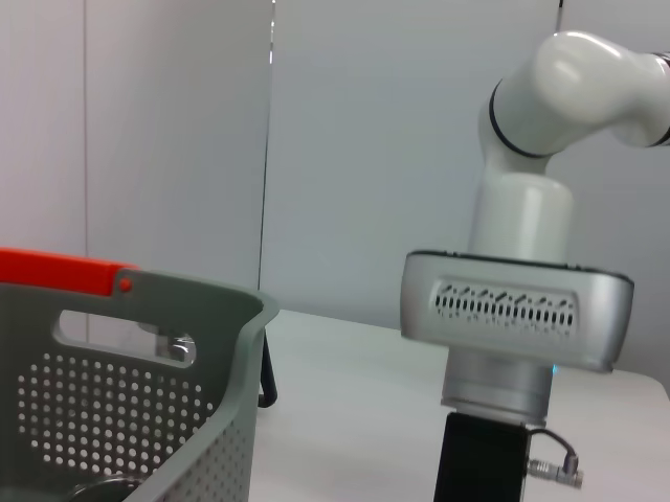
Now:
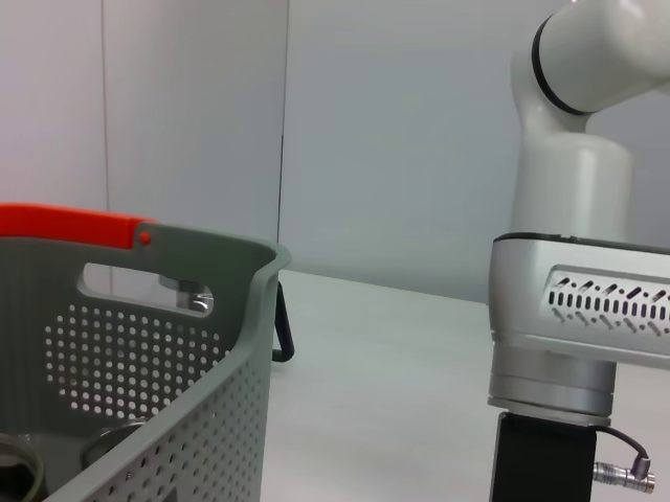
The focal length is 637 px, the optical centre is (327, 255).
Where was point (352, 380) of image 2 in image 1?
[336, 425]
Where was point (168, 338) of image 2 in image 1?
[147, 389]
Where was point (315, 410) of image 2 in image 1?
[298, 459]
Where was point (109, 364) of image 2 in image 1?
[84, 415]
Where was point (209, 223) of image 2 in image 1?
[190, 260]
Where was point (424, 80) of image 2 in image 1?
[407, 119]
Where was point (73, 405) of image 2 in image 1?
[46, 457]
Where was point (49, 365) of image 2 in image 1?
[21, 416]
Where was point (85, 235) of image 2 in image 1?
[62, 282]
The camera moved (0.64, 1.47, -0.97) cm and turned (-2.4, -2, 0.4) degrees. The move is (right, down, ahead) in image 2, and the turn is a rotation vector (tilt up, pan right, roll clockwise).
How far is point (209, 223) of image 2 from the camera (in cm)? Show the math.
Same point in image 1: (190, 260)
Lens distortion: small
Without the rotation = (190, 260) rotated by (2.4, 2, -0.4) degrees = (213, 234)
Disparity in y = 234 − 223 = 11 px
Pixels from centre = 234 − 255 = -21 px
Depth = (focal length × move down − pixels from centre × move ahead) ÷ disparity = (637 × 1.47 − (-21) × (-0.97)) ÷ 11 = (936.39 − 20.37) ÷ 11 = 916.02 ÷ 11 = 83.3 cm
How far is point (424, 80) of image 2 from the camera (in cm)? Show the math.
Same point in image 1: (407, 119)
Lens distortion: small
Without the rotation = (407, 119) rotated by (2.4, 2, -0.4) degrees = (430, 89)
Disparity in y = 89 − 80 = 9 px, too small to triangulate
Depth by eye ≈ 89.4 cm
